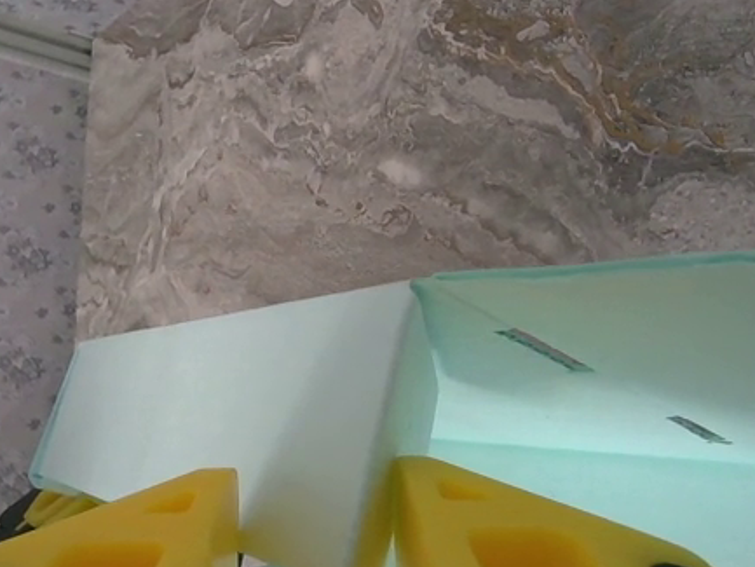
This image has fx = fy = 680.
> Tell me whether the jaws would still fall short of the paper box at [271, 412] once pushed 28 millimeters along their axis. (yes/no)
No.
